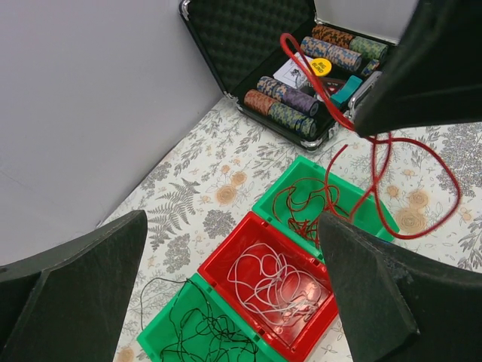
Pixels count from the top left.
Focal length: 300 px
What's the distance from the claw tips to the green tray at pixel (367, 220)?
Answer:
around 14.9in
